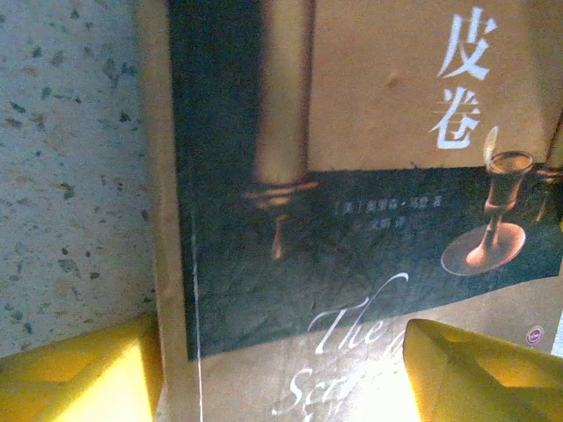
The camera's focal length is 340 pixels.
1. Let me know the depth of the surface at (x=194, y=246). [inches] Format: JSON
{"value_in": 2.7}
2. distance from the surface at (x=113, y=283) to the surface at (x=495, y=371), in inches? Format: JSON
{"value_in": 3.5}
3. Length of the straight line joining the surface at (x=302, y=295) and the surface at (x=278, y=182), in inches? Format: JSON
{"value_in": 1.2}
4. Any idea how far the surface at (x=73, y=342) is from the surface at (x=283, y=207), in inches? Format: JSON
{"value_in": 2.1}
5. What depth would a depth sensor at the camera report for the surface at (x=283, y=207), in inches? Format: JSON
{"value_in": 2.9}
